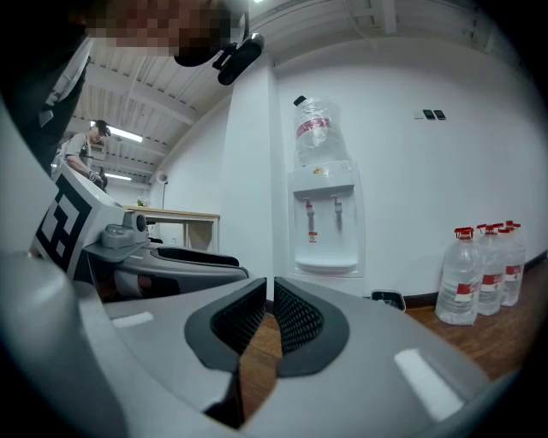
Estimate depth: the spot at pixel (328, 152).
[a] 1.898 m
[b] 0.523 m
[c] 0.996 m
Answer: b
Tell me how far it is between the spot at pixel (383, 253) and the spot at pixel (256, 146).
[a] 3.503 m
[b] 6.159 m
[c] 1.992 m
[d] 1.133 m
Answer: d
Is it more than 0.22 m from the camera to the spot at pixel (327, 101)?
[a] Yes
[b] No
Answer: a
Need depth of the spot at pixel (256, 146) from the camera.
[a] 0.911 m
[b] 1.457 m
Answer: a
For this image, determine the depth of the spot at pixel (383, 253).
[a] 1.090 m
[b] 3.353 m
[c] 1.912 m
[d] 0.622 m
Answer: d
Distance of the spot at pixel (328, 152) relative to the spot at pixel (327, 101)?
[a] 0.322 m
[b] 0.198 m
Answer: a
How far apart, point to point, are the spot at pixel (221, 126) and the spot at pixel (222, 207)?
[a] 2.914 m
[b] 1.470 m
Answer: b
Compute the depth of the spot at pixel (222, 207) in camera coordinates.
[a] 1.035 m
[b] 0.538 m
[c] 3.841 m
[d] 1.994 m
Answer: a
